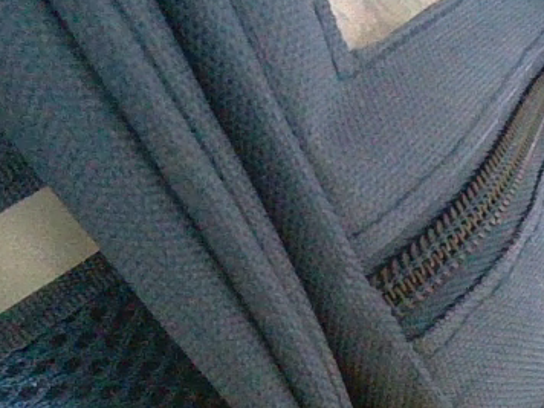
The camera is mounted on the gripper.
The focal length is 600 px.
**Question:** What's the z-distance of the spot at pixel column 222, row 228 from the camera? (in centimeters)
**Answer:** 6.9 centimetres

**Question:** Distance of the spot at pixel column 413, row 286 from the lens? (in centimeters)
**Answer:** 9.4 centimetres

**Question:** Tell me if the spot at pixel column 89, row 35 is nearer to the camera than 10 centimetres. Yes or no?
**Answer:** Yes

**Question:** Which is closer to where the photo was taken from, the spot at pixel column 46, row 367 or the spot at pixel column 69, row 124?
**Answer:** The spot at pixel column 69, row 124

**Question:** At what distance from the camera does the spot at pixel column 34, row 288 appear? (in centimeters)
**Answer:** 8.8 centimetres

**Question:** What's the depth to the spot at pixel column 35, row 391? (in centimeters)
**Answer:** 9.1 centimetres

